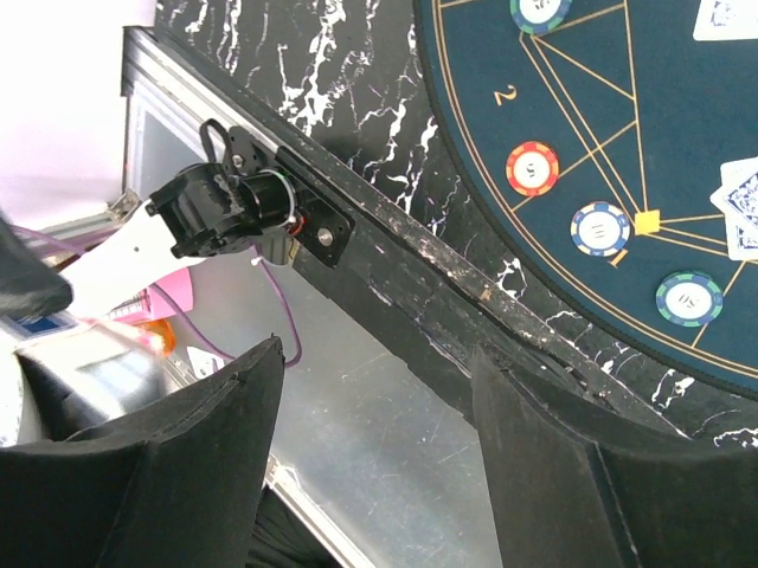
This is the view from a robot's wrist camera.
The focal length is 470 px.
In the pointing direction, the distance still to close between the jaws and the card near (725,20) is 21.2 cm.
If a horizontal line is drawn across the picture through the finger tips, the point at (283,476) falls below it.
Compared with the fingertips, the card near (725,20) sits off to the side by 20.3 cm to the right.
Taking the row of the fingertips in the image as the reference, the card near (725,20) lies above it.
